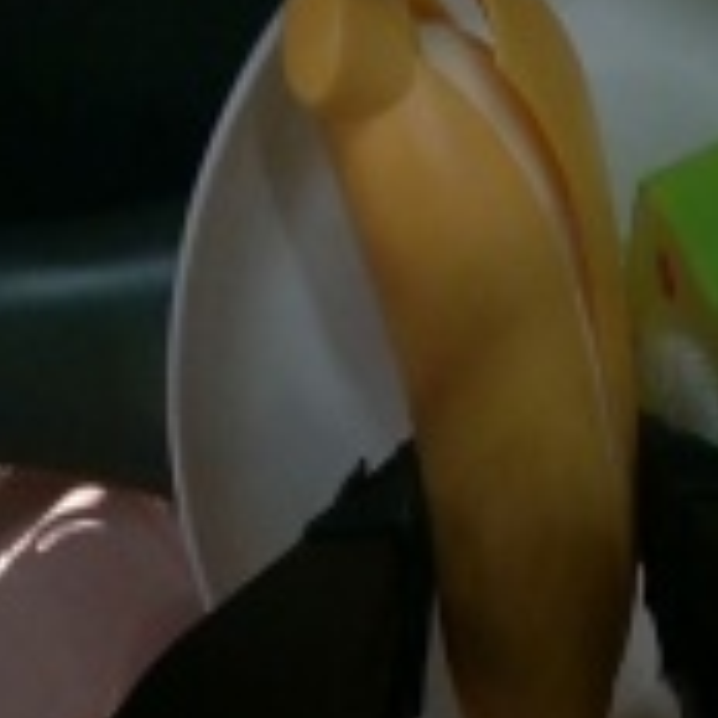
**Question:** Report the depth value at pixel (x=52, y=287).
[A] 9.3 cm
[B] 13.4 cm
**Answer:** B

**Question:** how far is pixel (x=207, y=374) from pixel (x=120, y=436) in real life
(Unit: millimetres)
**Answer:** 15 mm

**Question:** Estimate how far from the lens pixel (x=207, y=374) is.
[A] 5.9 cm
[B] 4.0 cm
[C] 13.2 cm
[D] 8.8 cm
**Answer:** C

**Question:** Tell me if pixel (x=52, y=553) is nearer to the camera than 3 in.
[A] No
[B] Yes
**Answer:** A

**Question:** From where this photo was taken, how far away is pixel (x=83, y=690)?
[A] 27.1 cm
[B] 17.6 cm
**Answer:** B

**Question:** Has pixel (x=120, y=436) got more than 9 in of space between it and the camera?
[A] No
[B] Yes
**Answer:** A

